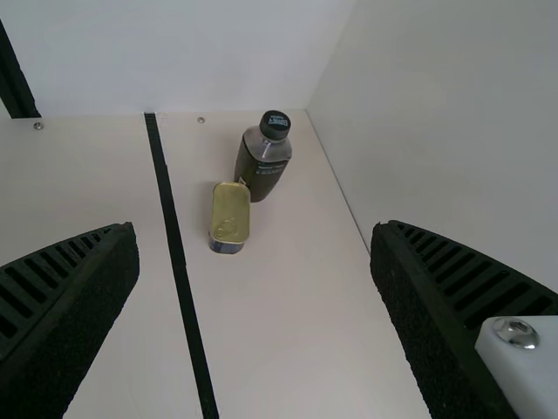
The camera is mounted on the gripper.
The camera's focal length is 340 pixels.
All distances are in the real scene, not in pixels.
**Question:** How far is pixel (333,278) away from pixel (174,39)?
**Answer:** 0.437 m

**Question:** What's the distance to pixel (46,105) from the camera position?
**Answer:** 0.530 m

**Question:** Pixel (503,88) vs pixel (174,39), which is nearer the lens?
**Answer:** Pixel (503,88)

